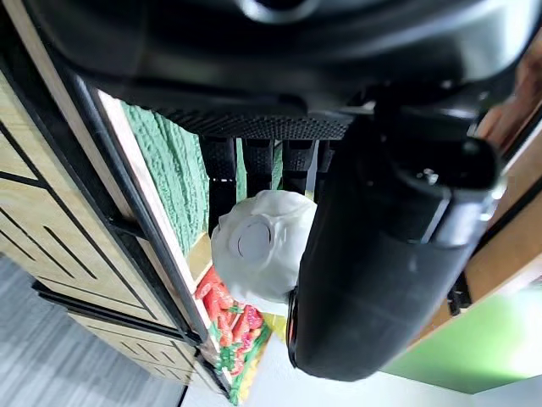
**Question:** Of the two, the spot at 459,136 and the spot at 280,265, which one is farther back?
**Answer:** the spot at 280,265

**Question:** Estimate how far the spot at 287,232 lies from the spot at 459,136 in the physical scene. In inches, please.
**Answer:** about 2.8in

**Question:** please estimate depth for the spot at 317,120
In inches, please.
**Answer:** about 2.5in

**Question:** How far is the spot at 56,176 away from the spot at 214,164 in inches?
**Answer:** about 12.7in

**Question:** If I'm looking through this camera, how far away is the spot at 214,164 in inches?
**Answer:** about 5.2in

